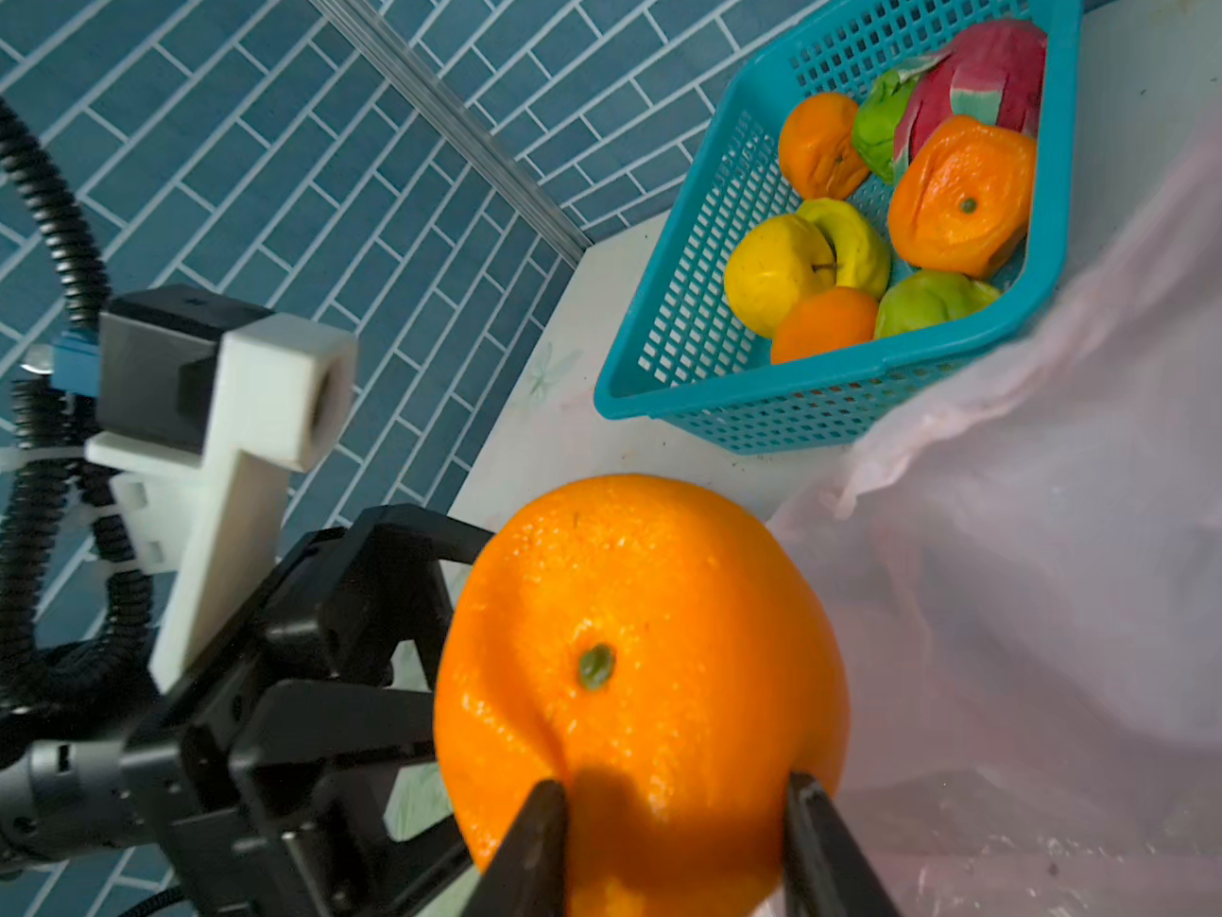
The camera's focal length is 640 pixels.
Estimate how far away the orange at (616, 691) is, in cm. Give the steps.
Real span ≈ 6.6 cm
Edge pixels: (488, 544), (779, 878)
Apparent span = sqrt((779 - 488)^2 + (878 - 544)^2) = 443 px
Depth = focal length * real span / apparent span = 640 * 6.6 / 443 = 9.5 cm
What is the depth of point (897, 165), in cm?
39.1
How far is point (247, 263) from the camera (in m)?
0.670
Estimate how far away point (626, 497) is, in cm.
10.9
